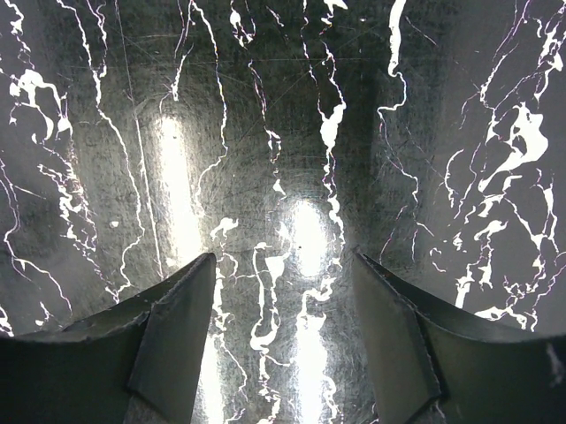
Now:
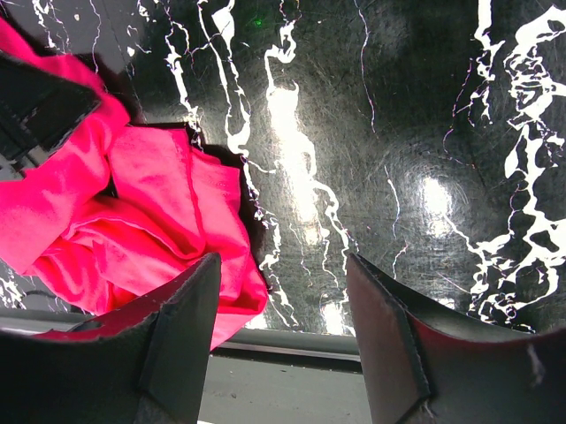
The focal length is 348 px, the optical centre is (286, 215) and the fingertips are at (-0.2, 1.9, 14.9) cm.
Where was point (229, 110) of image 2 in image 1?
[259, 321]
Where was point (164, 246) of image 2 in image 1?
out of view
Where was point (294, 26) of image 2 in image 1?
[334, 281]
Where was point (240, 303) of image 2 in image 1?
out of view
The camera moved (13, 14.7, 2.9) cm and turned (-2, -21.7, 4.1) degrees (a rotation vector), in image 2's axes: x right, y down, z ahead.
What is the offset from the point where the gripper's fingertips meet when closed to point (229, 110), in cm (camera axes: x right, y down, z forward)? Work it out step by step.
In image 1: (259, 321)
Lens distortion: small
Corrected for the turn = (259, 321) rotated by (2, 21.7, -4.1) degrees = (401, 309)
Shift in y = 309 - 110 = 199 px
Pixels from centre = 309 - 215 = 94 px
Depth = (focal length * move down - pixels from centre * move ahead) / shift = (348 * 14.7 - 94 * 2.9) / 199 = (5115.6 - 272.6) / 199 = 4843 / 199 = 24.3 cm
Right of the camera = (x - centre x) * depth / focal length = (229 - 286) * 24.3 / 348 = -4.0 cm
Down from the camera = (y - centre y) * depth / focal length = (110 - 215) * 24.3 / 348 = -7.3 cm
Offset = (right, down, depth) - fingertips = (-4.0, -7.3, 24.3) - (-0.2, 1.9, 14.9) = (-3.8, -9.2, 9.4) cm
Would closing now pinch that exact spot? no
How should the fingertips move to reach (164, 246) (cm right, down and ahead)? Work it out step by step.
In image 1: out of view, so can't triangulate
Estimated depth ~ 28.7 cm
Right of the camera = (x - centre x) * depth / focal length = (164 - 286) * 28.7 / 348 = -10.1 cm
Down from the camera = (y - centre y) * depth / focal length = (246 - 215) * 28.7 / 348 = 2.6 cm
Offset = (right, down, depth) - fingertips = (-10.1, 2.6, 28.7) - (-0.2, 1.9, 14.9) = (-9.9, 0.7, 13.8) cm
Would closing now pinch that exact spot? no
